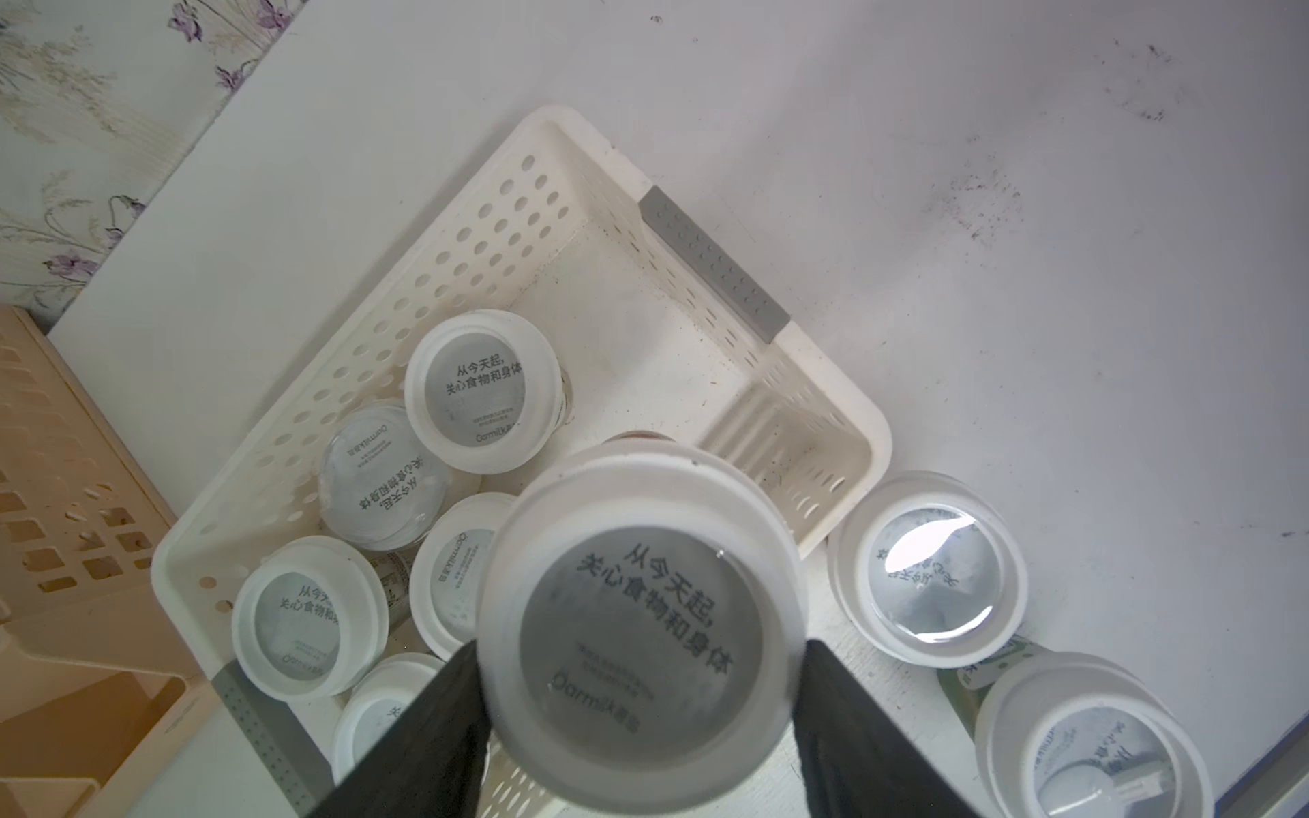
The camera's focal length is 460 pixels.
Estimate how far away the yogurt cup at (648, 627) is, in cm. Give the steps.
True size ≈ 6.0 cm
Edge pixels: (476, 627), (806, 627)
Size in pixels = 806 - 476 = 330 px
Depth = focal length · true size / size in pixels = 460 · 6.0 / 330 = 8.4 cm
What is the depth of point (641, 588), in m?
0.088
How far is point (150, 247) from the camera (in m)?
0.338
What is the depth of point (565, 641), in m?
0.089
